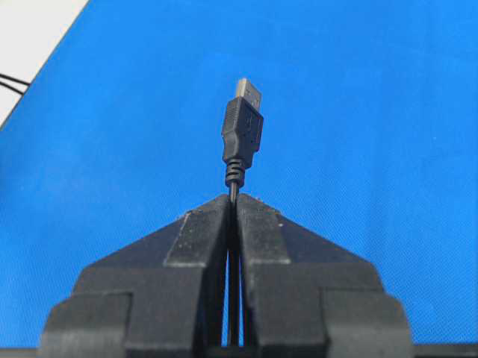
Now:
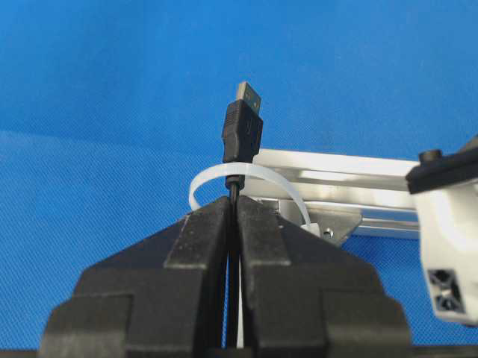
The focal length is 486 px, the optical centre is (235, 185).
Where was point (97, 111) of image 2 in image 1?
[382, 24]
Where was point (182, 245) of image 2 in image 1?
on the gripper
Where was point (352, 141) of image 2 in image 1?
out of view
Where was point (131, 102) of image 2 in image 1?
[407, 20]
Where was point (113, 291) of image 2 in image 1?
on the gripper
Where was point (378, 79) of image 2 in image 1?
out of view
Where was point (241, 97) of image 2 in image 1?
moved
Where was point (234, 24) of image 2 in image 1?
out of view
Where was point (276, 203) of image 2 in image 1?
out of view
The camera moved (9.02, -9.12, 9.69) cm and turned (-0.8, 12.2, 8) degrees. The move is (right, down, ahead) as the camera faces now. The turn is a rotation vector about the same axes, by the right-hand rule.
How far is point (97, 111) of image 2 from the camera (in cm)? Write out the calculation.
In image 1: (382, 24)
Lens distortion: small
Corrected for the turn = (382, 24) rotated by (0.8, -12.2, -8) degrees = (252, 11)
Shift in x = 252 - 97 = 155 px
Pixels from centre = 252 - 235 = 17 px
Depth = (focal length × move right - pixels from centre × move ahead) / shift = (486 × 9.02 - 17 × 9.69) / 155 = (4383.72 - 164.73) / 155 = 4218.99 / 155 = 27.2 cm
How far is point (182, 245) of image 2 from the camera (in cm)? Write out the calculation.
In image 1: it moves with the camera, so can't triangulate
Depth ≈ 10.5 cm
